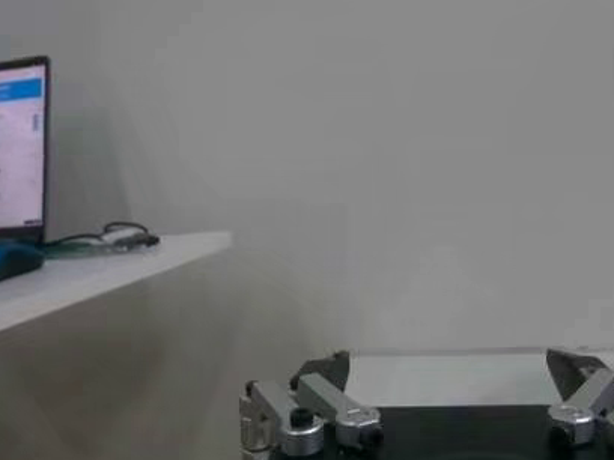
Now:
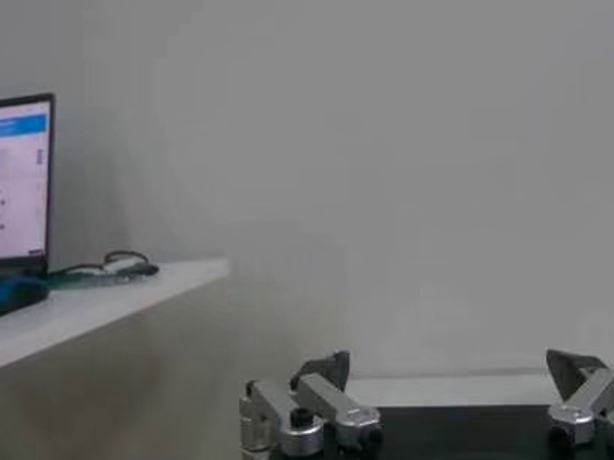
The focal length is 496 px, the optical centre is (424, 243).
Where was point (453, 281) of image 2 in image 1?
[463, 256]
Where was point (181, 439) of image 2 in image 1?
[184, 415]
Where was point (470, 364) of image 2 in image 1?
[479, 342]
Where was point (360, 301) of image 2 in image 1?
[366, 276]
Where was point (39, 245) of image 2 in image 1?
[36, 216]
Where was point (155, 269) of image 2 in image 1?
[155, 240]
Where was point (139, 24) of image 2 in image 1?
out of view
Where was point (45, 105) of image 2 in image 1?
[40, 69]
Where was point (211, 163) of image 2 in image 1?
[213, 132]
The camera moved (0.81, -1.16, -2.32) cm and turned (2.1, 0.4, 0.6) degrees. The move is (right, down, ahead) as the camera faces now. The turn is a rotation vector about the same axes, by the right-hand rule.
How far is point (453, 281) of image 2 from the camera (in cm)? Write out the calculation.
Match in image 1: (463, 256)
Lens distortion: small
Without the rotation = (463, 256) rotated by (-2.1, -0.4, -0.6) degrees = (460, 274)
Parallax in x = 460 - 453 = 7 px, too small to triangulate
Depth by eye ~ 70.9 cm
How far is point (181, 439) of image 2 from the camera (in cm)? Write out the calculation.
Match in image 1: (184, 415)
Lens distortion: small
Without the rotation = (184, 415) rotated by (-2.1, -0.4, -0.6) degrees = (178, 439)
Parallax in x = 178 - 181 = -3 px, too small to triangulate
Depth by eye ~ 83.2 cm
